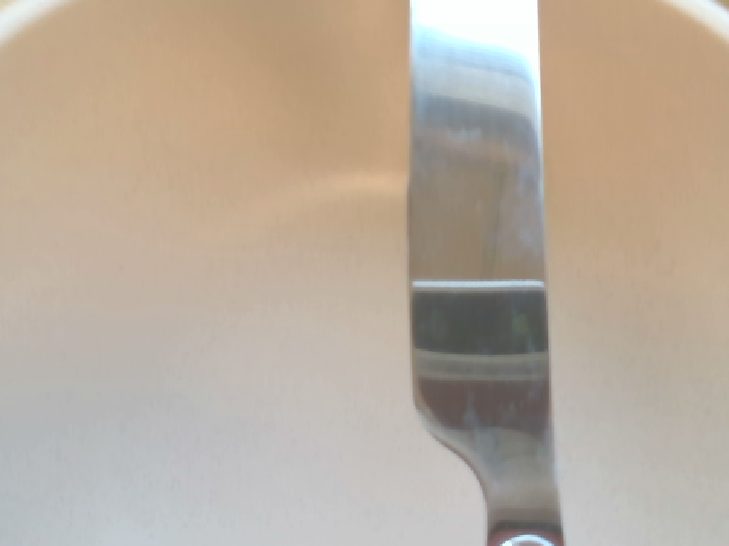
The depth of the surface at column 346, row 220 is 0.223m.
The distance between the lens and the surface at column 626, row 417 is 0.213m.
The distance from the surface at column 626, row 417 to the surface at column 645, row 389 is 0.008m.
